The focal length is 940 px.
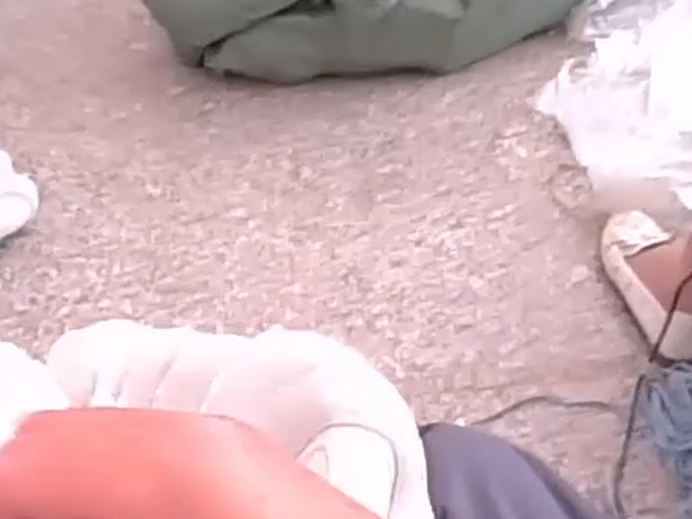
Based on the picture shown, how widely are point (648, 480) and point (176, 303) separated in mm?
588

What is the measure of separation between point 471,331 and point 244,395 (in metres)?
0.722

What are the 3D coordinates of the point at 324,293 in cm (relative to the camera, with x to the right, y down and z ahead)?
(-2.7, 4.4, 117.9)

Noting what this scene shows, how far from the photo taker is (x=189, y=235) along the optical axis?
4.074 ft

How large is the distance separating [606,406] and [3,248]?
0.776 meters

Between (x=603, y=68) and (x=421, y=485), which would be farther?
(x=603, y=68)

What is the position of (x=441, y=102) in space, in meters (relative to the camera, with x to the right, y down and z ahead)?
(0.143, -0.234, 1.415)

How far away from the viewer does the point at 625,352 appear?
3.621 feet

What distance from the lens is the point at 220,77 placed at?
1.454 m

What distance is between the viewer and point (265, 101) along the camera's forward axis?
4.679 ft

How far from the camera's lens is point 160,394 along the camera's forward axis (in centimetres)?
55.9

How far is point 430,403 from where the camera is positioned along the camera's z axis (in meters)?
1.066

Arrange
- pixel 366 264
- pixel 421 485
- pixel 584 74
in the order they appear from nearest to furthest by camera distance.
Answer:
pixel 421 485 → pixel 366 264 → pixel 584 74

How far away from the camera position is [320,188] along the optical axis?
4.253ft

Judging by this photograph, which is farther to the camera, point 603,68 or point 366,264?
point 603,68

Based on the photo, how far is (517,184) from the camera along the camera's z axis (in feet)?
4.295

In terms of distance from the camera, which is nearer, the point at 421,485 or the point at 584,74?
the point at 421,485

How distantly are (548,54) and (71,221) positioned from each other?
771mm

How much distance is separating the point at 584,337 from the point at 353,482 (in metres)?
0.777

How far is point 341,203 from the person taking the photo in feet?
4.198

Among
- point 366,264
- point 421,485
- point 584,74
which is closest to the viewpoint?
point 421,485

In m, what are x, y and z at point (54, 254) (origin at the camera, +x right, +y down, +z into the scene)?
(-0.375, -0.005, 1.215)

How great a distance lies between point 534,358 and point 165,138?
61.9 cm
